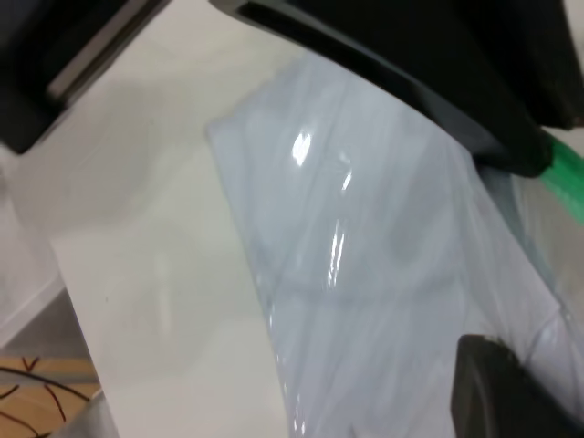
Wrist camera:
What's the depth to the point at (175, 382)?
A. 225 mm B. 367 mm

B. 367 mm

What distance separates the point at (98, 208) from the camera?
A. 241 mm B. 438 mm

B. 438 mm

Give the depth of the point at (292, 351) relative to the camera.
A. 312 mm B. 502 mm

A. 312 mm

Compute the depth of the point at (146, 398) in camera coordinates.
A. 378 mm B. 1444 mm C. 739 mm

A. 378 mm

